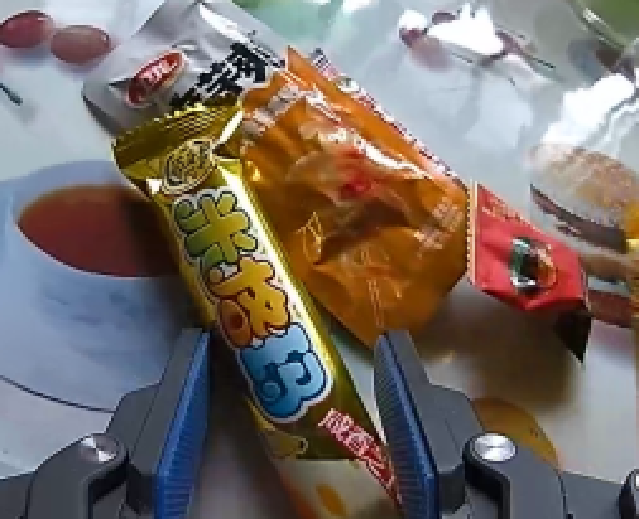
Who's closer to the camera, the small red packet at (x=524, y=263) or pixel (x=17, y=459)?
pixel (x=17, y=459)

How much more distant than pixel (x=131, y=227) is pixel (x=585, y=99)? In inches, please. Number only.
4.0

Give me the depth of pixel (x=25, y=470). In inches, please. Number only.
4.1

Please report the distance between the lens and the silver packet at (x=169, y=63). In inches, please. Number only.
5.8

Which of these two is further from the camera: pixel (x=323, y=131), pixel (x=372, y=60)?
pixel (x=372, y=60)

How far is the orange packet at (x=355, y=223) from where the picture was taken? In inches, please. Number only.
5.7

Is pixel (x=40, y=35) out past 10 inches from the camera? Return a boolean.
false

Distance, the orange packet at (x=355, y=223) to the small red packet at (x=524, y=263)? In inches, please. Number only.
2.0

